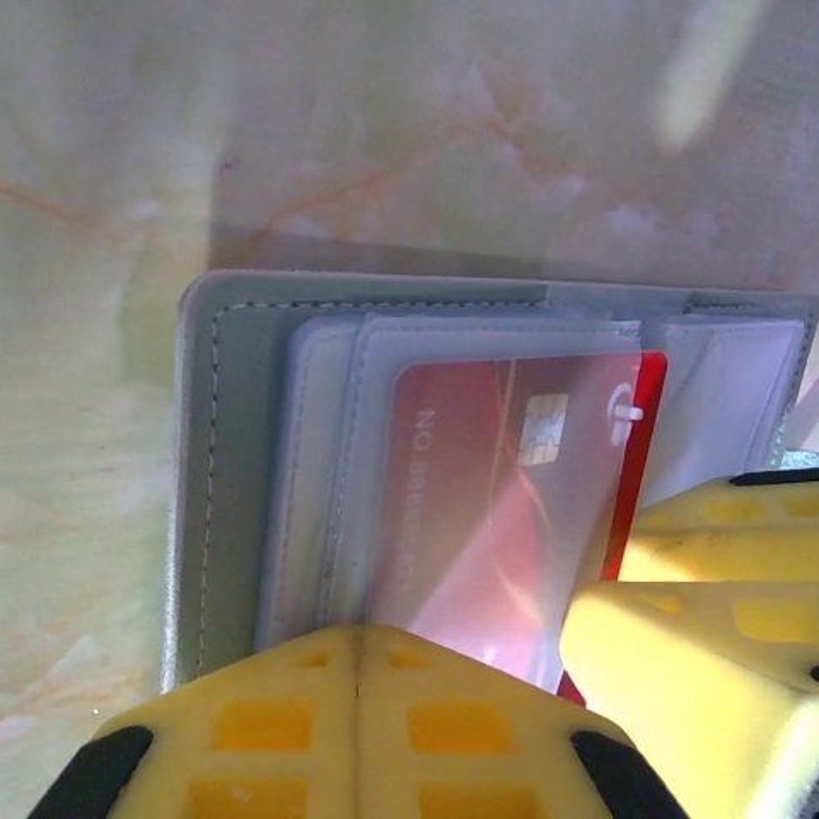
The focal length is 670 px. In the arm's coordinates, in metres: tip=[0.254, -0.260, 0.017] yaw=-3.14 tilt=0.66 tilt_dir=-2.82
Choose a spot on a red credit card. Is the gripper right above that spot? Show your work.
Red credit card: pixel (507, 451)
Where the gripper would land: (357, 618)
Error right in the picture ≈ 0.024 m
Error up in the picture ≈ 0.021 m
Picture right, in the arm's axes = (cos(yaw), sin(yaw)) = (cos(-3.14), sin(-3.14)) = (-1.000, -0.002)
Picture up, in the arm's axes = (-sin(yaw), cos(yaw)) = (0.002, -1.000)
Move = error right × picture right + error up × picture up = 0.024 × (-1.000, -0.002) + 0.021 × (0.002, -1.000) = (-0.024, -0.021) m
Goal = tip + move = (0.254, -0.260) + (-0.024, -0.021) = (0.230, -0.281) m
Length of the move = √((-0.024)² + (-0.021)²) = 0.032 m
Lined up (within 0.02 m)? 0.032 ≥ 0.02, so no
